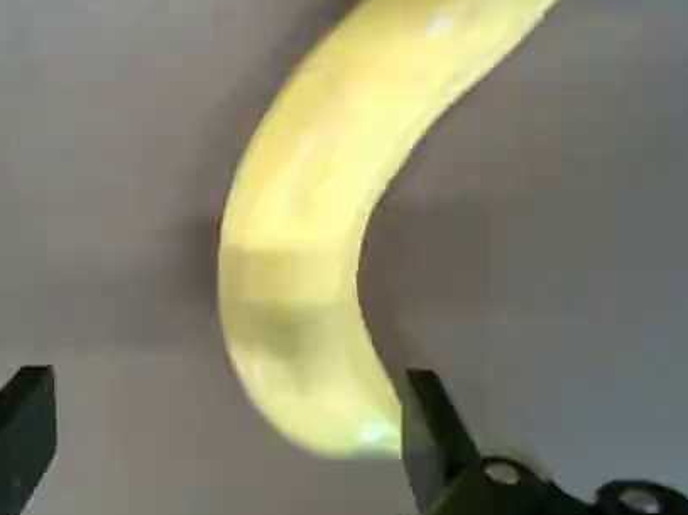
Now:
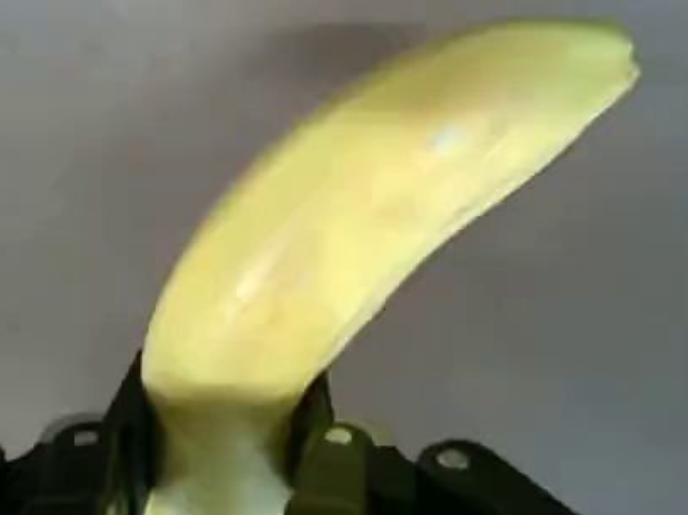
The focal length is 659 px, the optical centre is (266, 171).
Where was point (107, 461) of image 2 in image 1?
on the gripper
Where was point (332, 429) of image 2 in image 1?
on the gripper
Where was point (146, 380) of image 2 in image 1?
on the gripper
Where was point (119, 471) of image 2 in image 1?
on the gripper
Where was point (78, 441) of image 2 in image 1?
on the gripper
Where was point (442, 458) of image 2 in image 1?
on the gripper
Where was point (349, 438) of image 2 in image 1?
on the gripper
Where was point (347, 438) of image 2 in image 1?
on the gripper
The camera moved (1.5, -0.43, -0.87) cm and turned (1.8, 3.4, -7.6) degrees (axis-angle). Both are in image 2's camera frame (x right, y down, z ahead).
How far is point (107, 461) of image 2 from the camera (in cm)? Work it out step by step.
In image 1: it moves with the camera, so can't triangulate
Estimated depth ≈ 10.3 cm
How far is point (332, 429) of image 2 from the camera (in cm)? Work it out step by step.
In image 1: it moves with the camera, so can't triangulate
Estimated depth ≈ 11.1 cm
